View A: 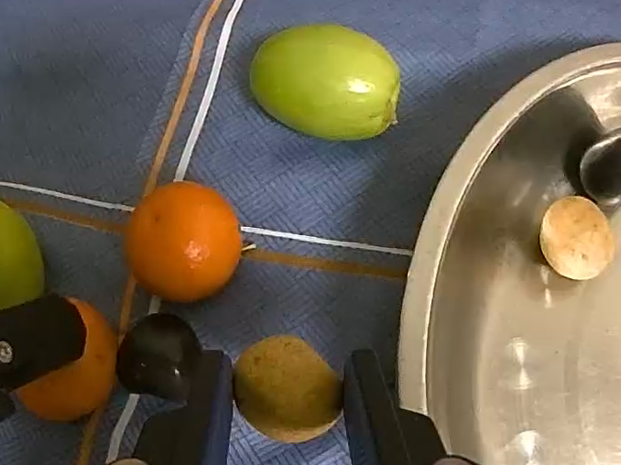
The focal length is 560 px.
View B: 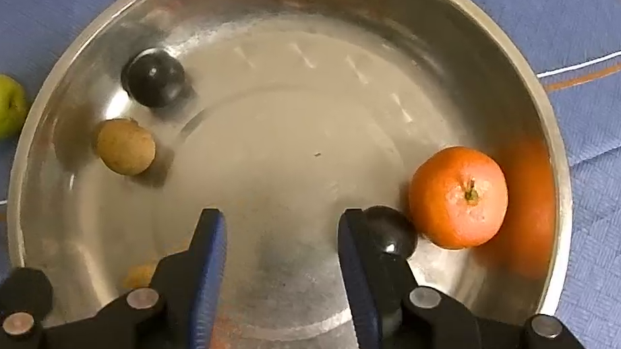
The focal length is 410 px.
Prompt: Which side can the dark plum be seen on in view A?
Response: right

